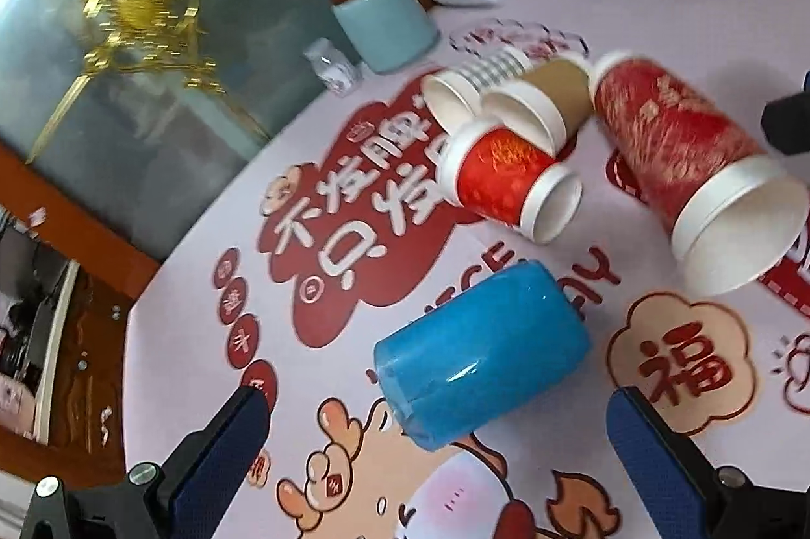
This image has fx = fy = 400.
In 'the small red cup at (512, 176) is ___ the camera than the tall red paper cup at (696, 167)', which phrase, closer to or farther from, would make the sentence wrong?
Closer to.

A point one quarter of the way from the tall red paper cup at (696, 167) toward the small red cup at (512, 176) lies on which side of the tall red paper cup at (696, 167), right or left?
Left.

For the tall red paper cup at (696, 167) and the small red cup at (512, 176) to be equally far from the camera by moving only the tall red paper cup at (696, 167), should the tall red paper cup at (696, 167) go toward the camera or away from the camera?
Away from the camera.

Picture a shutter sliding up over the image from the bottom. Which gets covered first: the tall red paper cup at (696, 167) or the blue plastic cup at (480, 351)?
The blue plastic cup.

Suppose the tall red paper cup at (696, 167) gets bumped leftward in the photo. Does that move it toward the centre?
Yes.

